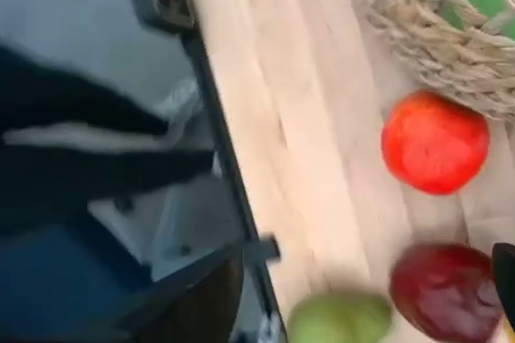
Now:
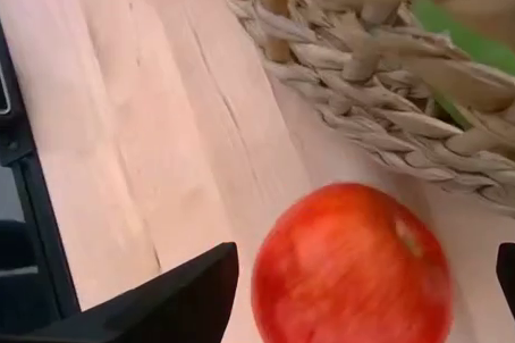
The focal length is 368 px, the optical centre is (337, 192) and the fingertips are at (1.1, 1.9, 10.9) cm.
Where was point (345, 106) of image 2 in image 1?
[409, 44]
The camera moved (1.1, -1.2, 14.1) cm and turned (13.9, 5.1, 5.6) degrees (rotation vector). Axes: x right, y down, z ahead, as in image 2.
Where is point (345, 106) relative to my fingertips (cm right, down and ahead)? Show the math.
Match in image 1: (409, 44)
Lens distortion: small
Corrected for the turn = (409, 44) rotated by (-13.9, -5.1, -5.6) degrees = (362, 137)
Shift in y = 137 − 106 = 31 px
Pixels from centre = 137 − 192 = -55 px
Depth = (focal length × move down − pixels from centre × move ahead) ÷ shift = (368 × (-1.2) − (-55) × 14.1) ÷ 31 = (-441.6 − (-775.5)) ÷ 31 = 333.9 ÷ 31 = 10.8 cm
Right of the camera = (x − centre x) × depth ÷ focal length = (345 − 337) × 10.8 ÷ 368 = 0.2 cm
Down from the camera = (y − centre y) × depth ÷ focal length = (106 − 192) × 10.8 ÷ 368 = -2.5 cm
From the fingertips = (right, down, depth) − fingertips = (0.2, -2.5, 10.8) − (1.1, 1.9, 10.9) = (-0.9, -4.4, -0.1) cm
Between the fingers? no
